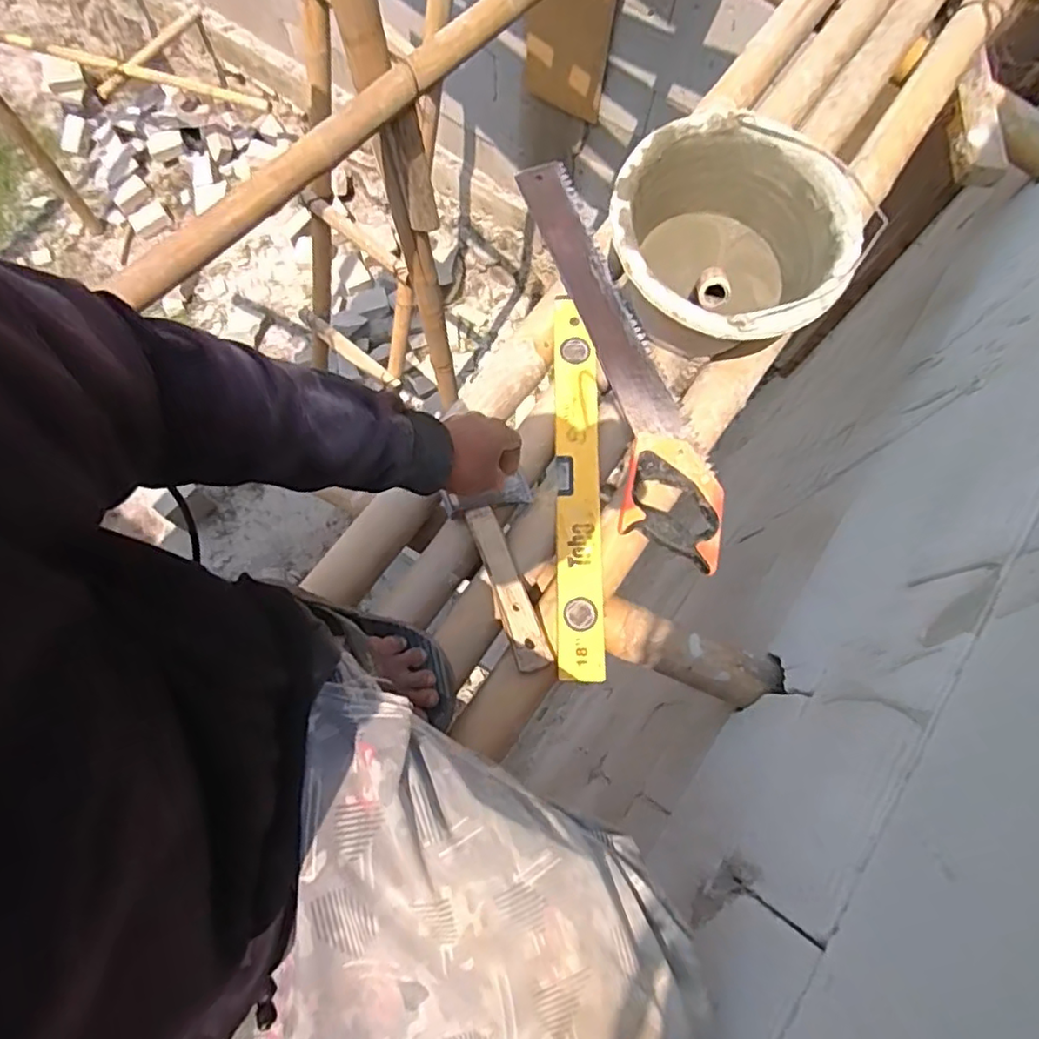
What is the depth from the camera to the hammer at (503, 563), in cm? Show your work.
Edges: (451, 494), (532, 672)
True span across the line of sight ≈ 21.8 cm
Span in the image = √((532 - 451)² + (672 - 494)²) = 196 px
Focal length ≈ 640 px
Distance from the camera = focal length · true span / span in the image = 640 · 21.8 / 196 = 71.2 cm
